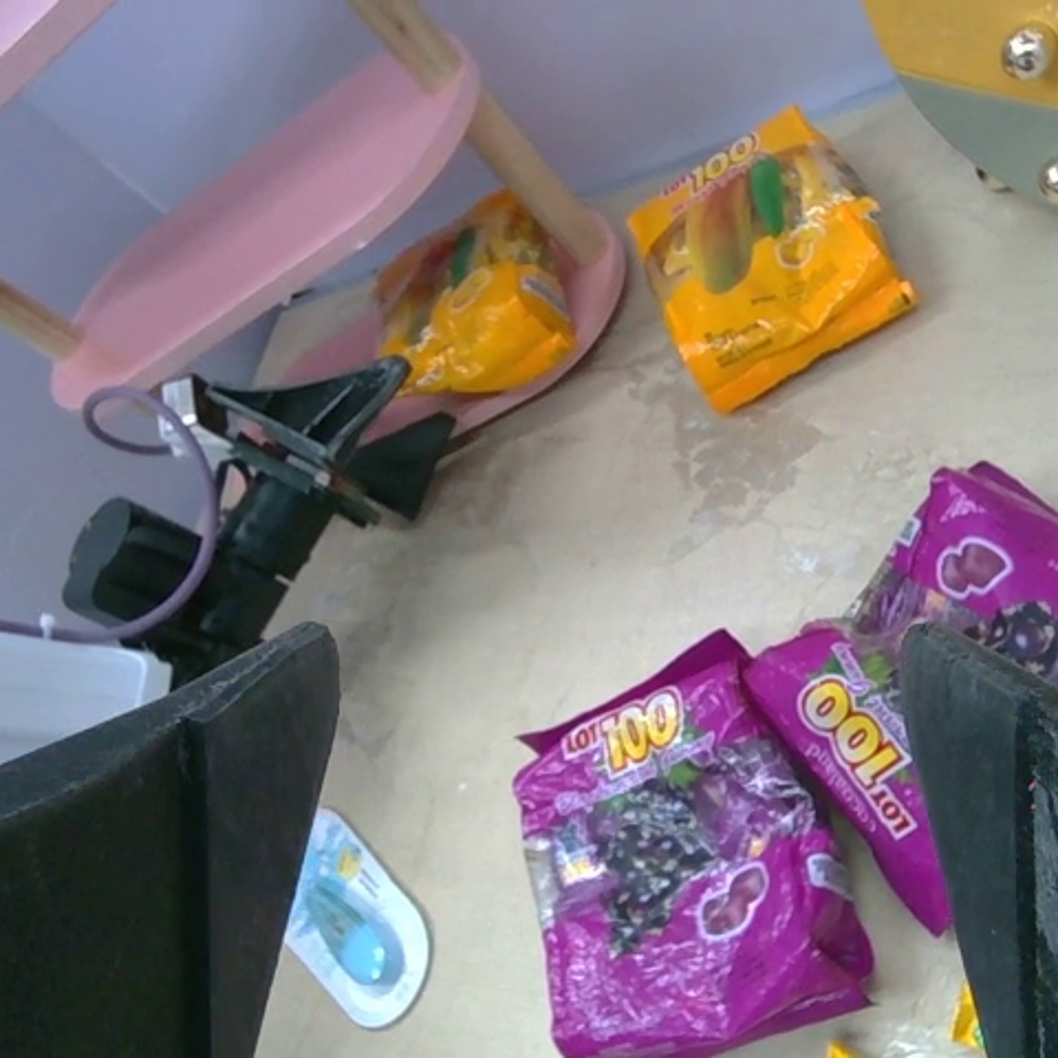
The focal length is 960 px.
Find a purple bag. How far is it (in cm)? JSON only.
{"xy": [691, 887], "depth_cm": 41.8}
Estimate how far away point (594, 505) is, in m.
0.62
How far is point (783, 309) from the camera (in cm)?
53.8
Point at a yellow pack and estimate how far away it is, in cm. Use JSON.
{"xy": [776, 281], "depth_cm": 54.1}
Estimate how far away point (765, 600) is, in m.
0.52
